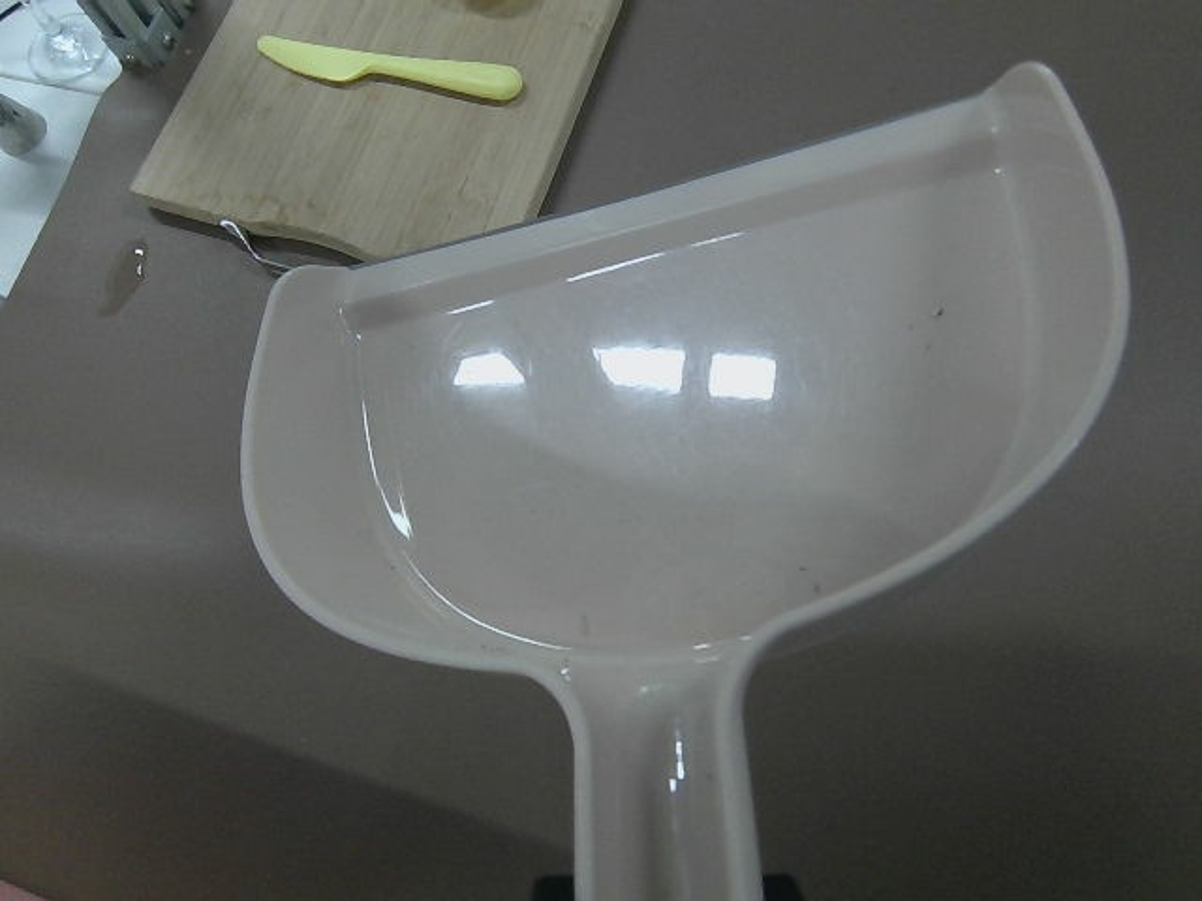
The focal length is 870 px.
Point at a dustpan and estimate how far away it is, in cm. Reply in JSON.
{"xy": [607, 451], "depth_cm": 25.0}
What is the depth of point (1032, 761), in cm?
39.8
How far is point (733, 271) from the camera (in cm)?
26.0
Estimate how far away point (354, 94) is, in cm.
52.1
